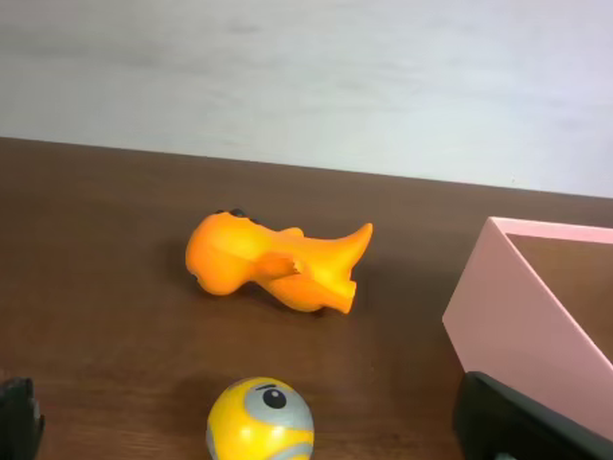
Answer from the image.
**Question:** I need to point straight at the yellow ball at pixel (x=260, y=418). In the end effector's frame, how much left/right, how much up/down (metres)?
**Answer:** Move 0.005 metres right and 0.104 metres down.

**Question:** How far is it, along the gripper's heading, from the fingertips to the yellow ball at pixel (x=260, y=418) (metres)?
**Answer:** Something like 0.088 metres.

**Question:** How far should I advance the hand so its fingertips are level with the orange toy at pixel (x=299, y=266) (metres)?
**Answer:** 0.210 metres forward.

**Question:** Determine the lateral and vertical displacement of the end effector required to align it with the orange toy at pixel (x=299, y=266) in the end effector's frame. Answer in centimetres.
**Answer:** Shift 3.4 centimetres right and 8.5 centimetres down.

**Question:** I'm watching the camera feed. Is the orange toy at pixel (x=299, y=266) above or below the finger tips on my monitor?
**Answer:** The orange toy at pixel (x=299, y=266) appears above the finger tips in the shot.

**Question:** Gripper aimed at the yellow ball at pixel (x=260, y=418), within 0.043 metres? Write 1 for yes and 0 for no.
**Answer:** 0

